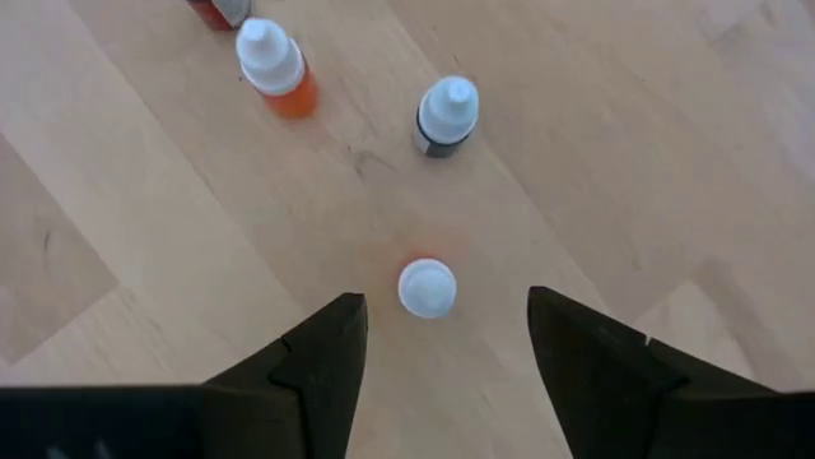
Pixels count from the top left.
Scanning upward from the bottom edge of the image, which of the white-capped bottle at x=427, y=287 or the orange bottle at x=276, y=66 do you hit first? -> the white-capped bottle
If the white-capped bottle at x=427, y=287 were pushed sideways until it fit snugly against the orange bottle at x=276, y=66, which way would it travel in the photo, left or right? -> left
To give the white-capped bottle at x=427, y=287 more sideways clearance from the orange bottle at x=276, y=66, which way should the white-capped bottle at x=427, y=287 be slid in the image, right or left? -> right
